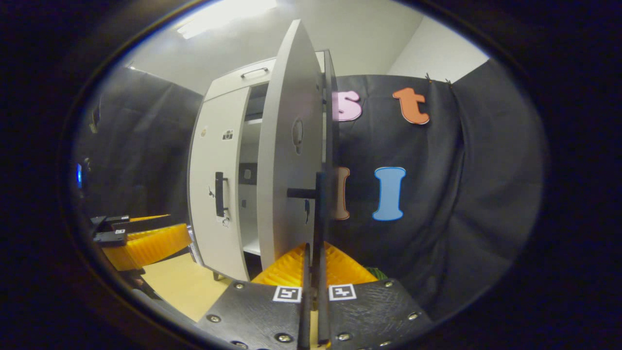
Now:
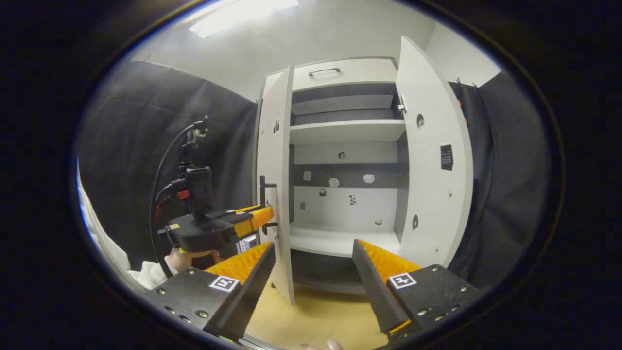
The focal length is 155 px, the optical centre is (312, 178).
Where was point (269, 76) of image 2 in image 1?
[214, 80]
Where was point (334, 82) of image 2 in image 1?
[259, 81]
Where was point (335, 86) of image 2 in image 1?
[258, 85]
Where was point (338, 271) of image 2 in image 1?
hidden
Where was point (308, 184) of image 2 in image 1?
[249, 182]
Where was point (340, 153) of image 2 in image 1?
hidden
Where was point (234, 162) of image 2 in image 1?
hidden
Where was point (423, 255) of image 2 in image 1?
hidden
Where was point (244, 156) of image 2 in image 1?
hidden
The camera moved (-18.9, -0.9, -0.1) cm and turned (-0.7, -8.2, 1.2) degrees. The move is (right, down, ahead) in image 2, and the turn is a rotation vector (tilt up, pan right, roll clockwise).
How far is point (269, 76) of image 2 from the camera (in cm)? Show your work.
Same point in image 1: (214, 80)
Lens distortion: too large to triangulate
Estimated depth ≈ 48.1 cm
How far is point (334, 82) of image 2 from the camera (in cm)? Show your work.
Same point in image 1: (259, 81)
Lens distortion: too large to triangulate
Estimated depth ≈ 38.4 cm
